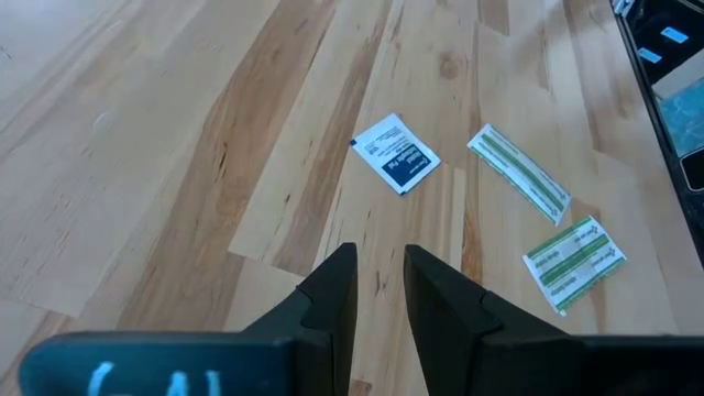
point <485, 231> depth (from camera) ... 23.9 cm.
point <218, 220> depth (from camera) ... 18.5 cm.
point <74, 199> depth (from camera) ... 16.7 cm.
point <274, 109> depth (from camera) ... 23.1 cm.
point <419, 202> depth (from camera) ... 23.3 cm.
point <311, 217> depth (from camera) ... 20.3 cm.
